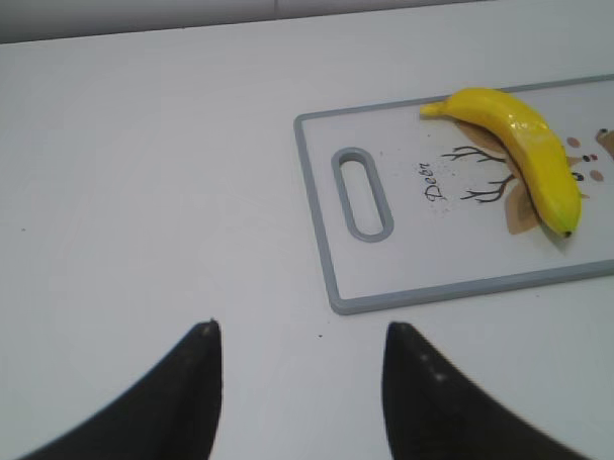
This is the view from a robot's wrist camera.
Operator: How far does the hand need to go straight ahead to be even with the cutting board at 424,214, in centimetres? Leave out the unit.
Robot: 31.3
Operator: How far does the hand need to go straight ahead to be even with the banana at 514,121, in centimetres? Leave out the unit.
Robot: 36.3
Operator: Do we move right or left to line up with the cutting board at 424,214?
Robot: right
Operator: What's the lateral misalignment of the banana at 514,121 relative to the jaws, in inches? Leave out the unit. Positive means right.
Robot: 7.8
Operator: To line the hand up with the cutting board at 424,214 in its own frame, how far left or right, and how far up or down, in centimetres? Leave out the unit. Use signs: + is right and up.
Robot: 11.2, -7.0
